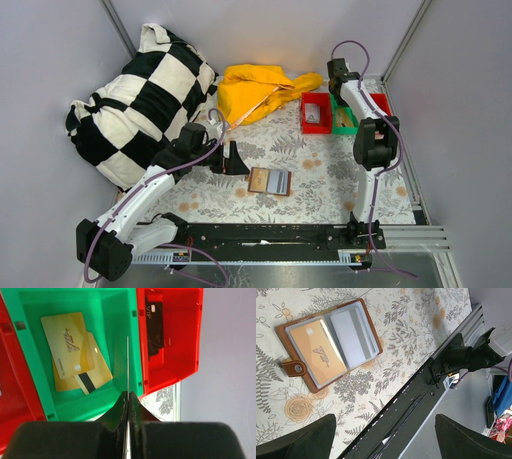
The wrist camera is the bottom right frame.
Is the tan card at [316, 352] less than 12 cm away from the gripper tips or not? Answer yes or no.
no
